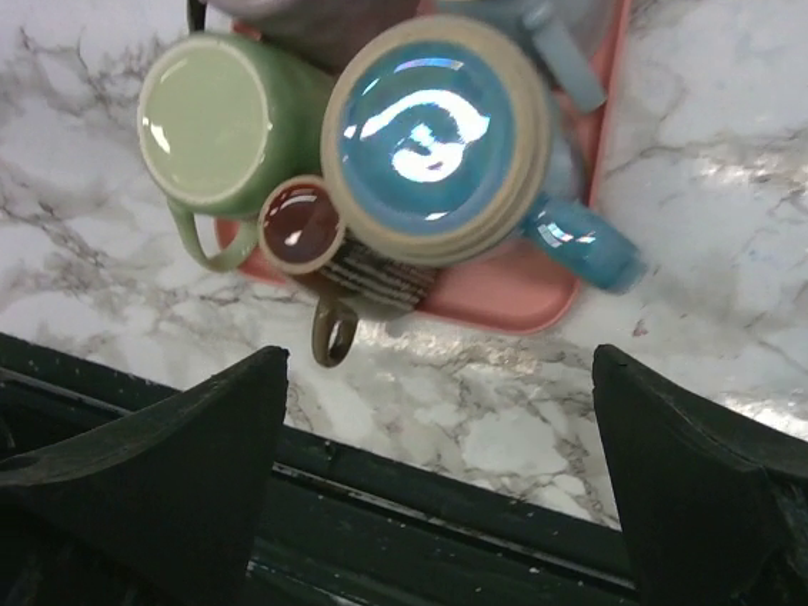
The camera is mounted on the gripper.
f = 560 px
Q1. From the camera, how far is the pale green mug at pixel <230, 116> in millimeters? Answer in a sentence.
A1. From where the picture was taken, the pale green mug at pixel <230, 116> is about 237 millimetres away.

Q2. How far sideways must you move the gripper to be aligned with the handle at pixel <563, 56> in millimeters? Answer in a sentence.
A2. Measured left/right from the fingertips, the handle at pixel <563, 56> sits 49 millimetres right.

Q3. Along the approach axis only, how far from the fingertips to the dark brown mug at pixel <357, 283> in millimeters? Answer in a sentence.
A3. The dark brown mug at pixel <357, 283> lies ahead of the gripper tips, along the gripper axis, by 79 millimetres.

Q4. Determine whether the blue glazed mug at pixel <448, 159> is within 92 millimetres of the end-effector fingertips.
A4. Yes

Q5. How much reach is still needed along the approach axis to get level with the handle at pixel <563, 56> in millimeters? Answer in a sentence.
A5. To be level with the handle at pixel <563, 56>, the gripper must still advance 137 millimetres.

Q6. How far back from the lens is the pink tray at pixel <516, 292> in millimeters? Answer in a sentence.
A6. The distance from the camera to the pink tray at pixel <516, 292> is 298 millimetres.

